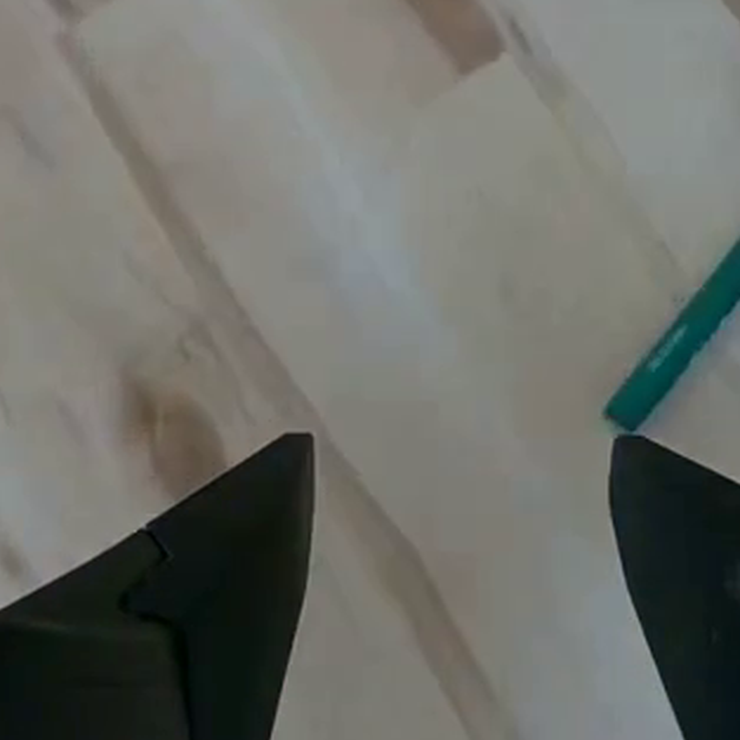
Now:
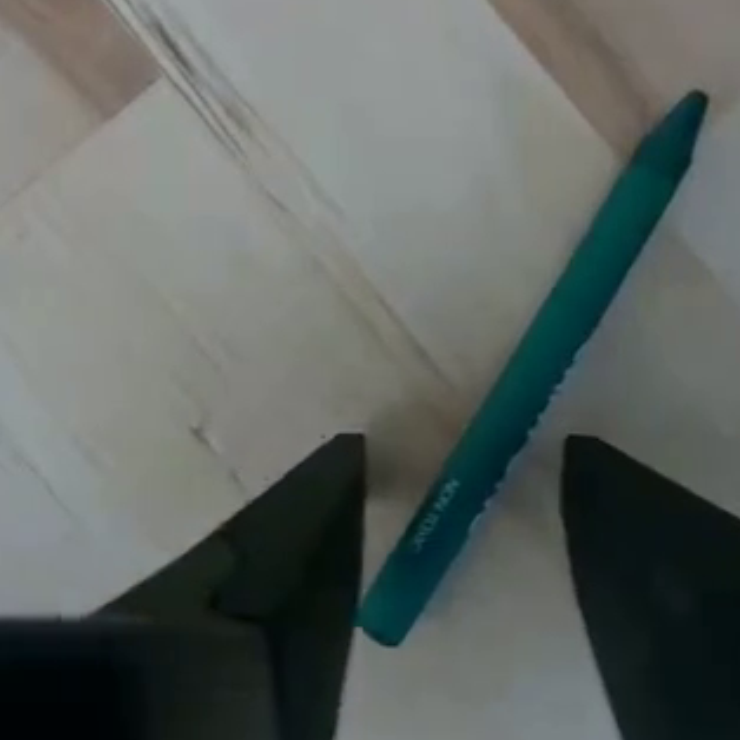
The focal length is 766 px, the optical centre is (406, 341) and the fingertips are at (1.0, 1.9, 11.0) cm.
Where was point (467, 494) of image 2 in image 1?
[690, 337]
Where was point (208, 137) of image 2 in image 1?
[534, 92]
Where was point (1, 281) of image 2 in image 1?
[385, 175]
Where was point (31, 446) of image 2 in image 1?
[393, 284]
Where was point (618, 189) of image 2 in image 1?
out of view
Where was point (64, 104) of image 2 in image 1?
[440, 63]
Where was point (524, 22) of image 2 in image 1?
out of view
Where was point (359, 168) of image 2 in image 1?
[633, 122]
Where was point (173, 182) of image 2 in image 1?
[507, 119]
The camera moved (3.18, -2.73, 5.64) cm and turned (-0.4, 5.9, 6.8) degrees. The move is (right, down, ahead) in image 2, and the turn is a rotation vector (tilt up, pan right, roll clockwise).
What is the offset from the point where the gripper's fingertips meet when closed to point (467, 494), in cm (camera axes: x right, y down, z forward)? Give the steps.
In image 1: (690, 337)
Lens distortion: small
With the camera's turn undone = (690, 337) rotated by (0.4, -5.9, -6.8) degrees = (601, 304)
Parallax in y = 304 − 494 = -190 px
Pixels from centre = 304 − 341 = -37 px
Depth = (focal length × move down − pixels from centre × move ahead) ÷ parallax = (766 × (-2.73) − (-37) × 5.64) ÷ (-190) = (-2091.18 − (-208.68)) ÷ (-190) = -1882.5 ÷ (-190) = 9.9 cm
Right of the camera = (x − centre x) × depth ÷ focal length = (467 − 406) × 9.9 ÷ 766 = 0.8 cm
Down from the camera = (y − centre y) × depth ÷ focal length = (494 − 341) × 9.9 ÷ 766 = 2.0 cm
From the fingertips = (right, down, depth) − fingertips = (0.8, 2.0, 9.9) − (1.0, 1.9, 11.0) = (-0.2, 0.1, -1.1) cm
Would closing now pinch that exact spot? yes
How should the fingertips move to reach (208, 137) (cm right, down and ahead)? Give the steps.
In image 1: (534, 92)
Lens distortion: small
With the camera's turn undone = (534, 92) rotated by (0.4, -5.9, -6.8) degrees = (424, 80)
Parallax in x = 424 − 208 = 216 px
Pixels from centre = 424 − 406 = 18 px
Depth = (focal length × move right − pixels from centre × move ahead) ÷ parallax = (766 × 3.18 − 18 × 5.64) ÷ 216 = (2435.88 − 101.52) ÷ 216 = 2334.36 ÷ 216 = 10.8 cm
Right of the camera = (x − centre x) × depth ÷ focal length = (208 − 406) × 10.8 ÷ 766 = -2.8 cm
Down from the camera = (y − centre y) × depth ÷ focal length = (137 − 341) × 10.8 ÷ 766 = -2.9 cm
From the fingertips = (right, down, depth) − fingertips = (-2.8, -2.9, 10.8) − (1.0, 1.9, 11.0) = (-3.8, -4.8, -0.2) cm
Would closing now pinch that exact spot? no
